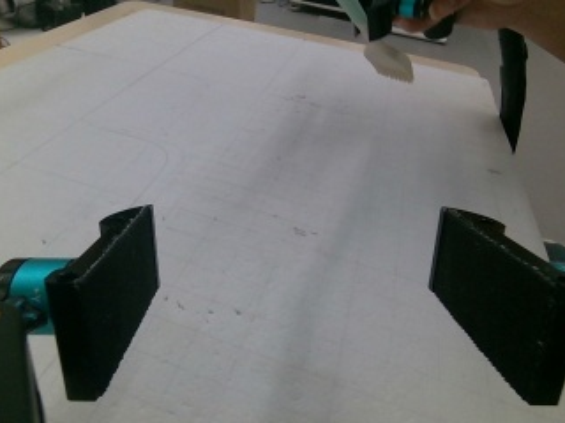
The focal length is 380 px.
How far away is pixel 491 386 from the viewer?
194 millimetres

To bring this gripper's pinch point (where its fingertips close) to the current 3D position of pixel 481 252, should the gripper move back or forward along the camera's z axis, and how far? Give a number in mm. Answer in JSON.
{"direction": "back", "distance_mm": 28}

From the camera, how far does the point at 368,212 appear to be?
280 mm

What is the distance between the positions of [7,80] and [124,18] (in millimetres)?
229

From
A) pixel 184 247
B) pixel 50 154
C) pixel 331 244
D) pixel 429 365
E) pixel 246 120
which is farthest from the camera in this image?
pixel 246 120

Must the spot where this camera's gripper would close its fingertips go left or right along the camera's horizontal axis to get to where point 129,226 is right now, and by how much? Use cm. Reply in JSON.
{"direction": "left", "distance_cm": 3.6}

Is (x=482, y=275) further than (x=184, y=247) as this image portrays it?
No

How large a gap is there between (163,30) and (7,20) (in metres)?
2.072

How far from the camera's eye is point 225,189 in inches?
10.94

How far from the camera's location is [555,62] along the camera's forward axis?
2.691 metres

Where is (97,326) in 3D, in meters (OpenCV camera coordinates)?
(-0.034, 0.021, 0.069)

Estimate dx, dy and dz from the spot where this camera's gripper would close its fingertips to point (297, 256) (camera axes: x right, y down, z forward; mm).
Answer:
(7, 21, 126)

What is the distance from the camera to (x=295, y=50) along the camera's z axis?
51.2 centimetres

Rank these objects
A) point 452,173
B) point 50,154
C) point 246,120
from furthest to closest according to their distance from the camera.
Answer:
1. point 246,120
2. point 452,173
3. point 50,154

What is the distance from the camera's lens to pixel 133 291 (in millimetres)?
83

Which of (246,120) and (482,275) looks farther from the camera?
(246,120)

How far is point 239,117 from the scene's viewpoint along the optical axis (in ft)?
1.176

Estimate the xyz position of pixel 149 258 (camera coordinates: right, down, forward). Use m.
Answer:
(-0.033, 0.012, 0.093)

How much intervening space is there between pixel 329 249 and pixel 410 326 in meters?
0.066

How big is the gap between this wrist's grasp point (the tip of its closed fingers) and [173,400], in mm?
105

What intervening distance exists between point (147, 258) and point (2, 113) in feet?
1.051

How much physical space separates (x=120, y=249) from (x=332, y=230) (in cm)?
19.5

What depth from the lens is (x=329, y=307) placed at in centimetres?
21.4

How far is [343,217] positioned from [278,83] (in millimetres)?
216

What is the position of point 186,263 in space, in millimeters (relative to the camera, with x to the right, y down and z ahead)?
(-57, 31, 223)

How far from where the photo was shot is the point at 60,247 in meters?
0.218

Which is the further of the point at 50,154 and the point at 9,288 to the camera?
the point at 50,154
